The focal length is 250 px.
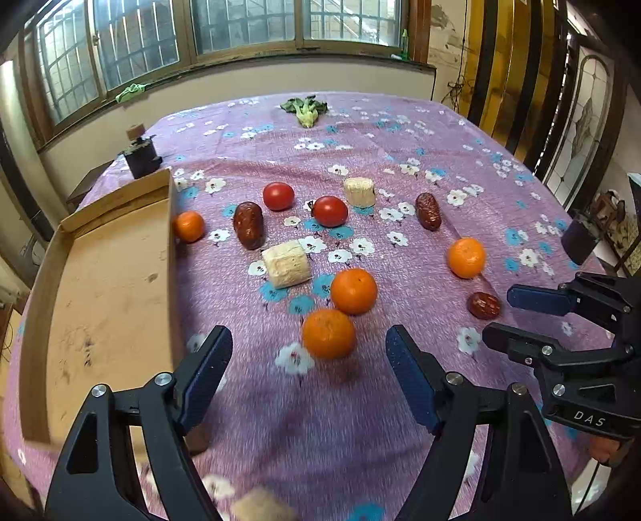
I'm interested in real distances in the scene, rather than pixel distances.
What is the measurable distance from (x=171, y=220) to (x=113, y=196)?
14.0 cm

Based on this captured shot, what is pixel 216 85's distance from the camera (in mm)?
1002

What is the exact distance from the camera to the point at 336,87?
3.584 feet

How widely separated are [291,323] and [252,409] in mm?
68

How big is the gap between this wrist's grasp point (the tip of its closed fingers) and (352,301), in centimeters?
4.7

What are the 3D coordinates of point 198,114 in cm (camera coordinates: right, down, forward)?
(-30.1, -40.9, 54.2)

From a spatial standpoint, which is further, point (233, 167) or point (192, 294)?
point (233, 167)

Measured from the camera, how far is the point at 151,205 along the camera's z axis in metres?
0.275

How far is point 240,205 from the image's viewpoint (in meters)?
0.222

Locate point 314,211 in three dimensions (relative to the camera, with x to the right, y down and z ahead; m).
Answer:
(0.006, -0.048, 0.227)

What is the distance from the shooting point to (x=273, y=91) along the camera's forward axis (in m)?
1.084

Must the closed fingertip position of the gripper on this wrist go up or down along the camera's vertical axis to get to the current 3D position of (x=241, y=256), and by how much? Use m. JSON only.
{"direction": "up", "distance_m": 0.040}

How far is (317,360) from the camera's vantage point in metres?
0.157

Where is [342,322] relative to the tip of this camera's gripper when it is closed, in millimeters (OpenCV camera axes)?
(21, 2, 18)

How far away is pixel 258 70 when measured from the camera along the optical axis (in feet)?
3.219

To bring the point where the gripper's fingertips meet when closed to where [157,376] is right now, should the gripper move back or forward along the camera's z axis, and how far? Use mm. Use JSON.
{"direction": "back", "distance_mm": 62}

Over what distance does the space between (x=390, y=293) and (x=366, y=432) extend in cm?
10.8

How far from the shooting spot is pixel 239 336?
16.8cm

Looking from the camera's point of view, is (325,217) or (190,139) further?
(190,139)

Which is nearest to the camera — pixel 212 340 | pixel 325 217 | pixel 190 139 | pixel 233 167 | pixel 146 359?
pixel 212 340

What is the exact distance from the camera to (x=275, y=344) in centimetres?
16.5

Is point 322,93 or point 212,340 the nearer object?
point 212,340

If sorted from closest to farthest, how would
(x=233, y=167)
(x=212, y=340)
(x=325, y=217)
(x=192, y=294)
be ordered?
(x=212, y=340) → (x=192, y=294) → (x=325, y=217) → (x=233, y=167)

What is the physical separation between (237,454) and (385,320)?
0.139 metres

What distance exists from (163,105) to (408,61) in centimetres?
139.6

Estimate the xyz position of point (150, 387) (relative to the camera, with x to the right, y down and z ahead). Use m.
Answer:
(-0.053, 0.042, 0.063)

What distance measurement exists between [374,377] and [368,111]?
1.828 ft
